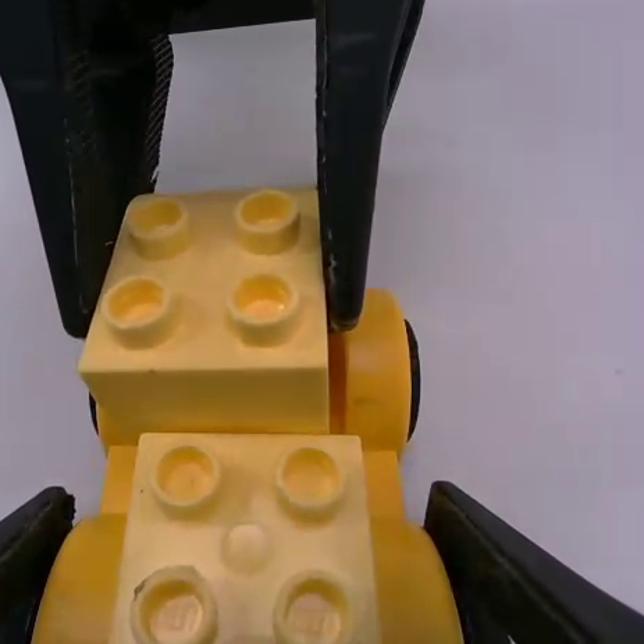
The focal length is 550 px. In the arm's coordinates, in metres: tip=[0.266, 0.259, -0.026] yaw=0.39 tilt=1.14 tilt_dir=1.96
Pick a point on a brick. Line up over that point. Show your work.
Brick: pixel (203, 380)
Going straight down, the gripper lands at: (250, 516)
Offset right in the image ≈ -0.006 m
Offset up in the image ≈ 0.006 m
Image right, in the arm's axes = (cos(yaw), sin(yaw)) = (cos(0.39), sin(0.39)) = (0.925, 0.380)
Image up, in the arm's axes = (-sin(yaw), cos(yaw)) = (-0.380, 0.925)
Move = offset right · image right + offset up · image up = -0.006 · (0.925, 0.380) + 0.006 · (-0.380, 0.925) = (-0.008, 0.003) m
Target = tip + move = (0.266, 0.259) + (-0.008, 0.003) = (0.258, 0.262) m
Length of the move = √((-0.008)² + 0.003²) = 0.009 m
Lined up before moving (within 0.02 m)? 0.009 < 0.02, so yes
